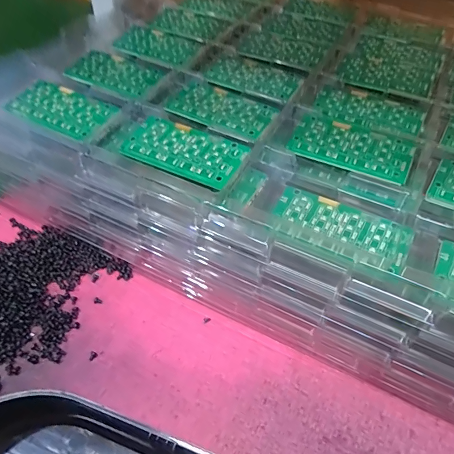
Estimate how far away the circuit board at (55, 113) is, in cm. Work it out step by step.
Edges: (6, 105), (118, 110)
Physical size ≈ 9.4 cm
Size in pixels = √((118 − 6)² + (110 − 105)²) = 112 px
Focal length ≈ 380 px
Depth = focal length × physical size ÷ size in pixels = 380 × 9.4 ÷ 112 = 31.9 cm
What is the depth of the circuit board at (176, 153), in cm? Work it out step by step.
Edges: (131, 132), (236, 169)
Physical size ≈ 8.6 cm
Size in pixels = √((236 − 131)² + (169 − 132)²) = 111 px
Depth = focal length × physical size ÷ size in pixels = 380 × 8.6 ÷ 111 = 29.4 cm
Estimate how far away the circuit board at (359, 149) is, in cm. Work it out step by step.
Edges: (294, 131), (411, 165)
Physical size ≈ 9.8 cm
Size in pixels = √((411 − 294)² + (165 − 131)²) = 122 px
Depth = focal length × physical size ÷ size in pixels = 380 × 9.8 ÷ 122 = 30.5 cm
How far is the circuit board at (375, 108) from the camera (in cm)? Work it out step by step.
Edges: (315, 99), (422, 124)
Physical size ≈ 9.9 cm
Size in pixels = √((422 − 315)² + (124 − 99)²) = 110 px
Depth = focal length × physical size ÷ size in pixels = 380 × 9.9 ÷ 110 = 34.2 cm
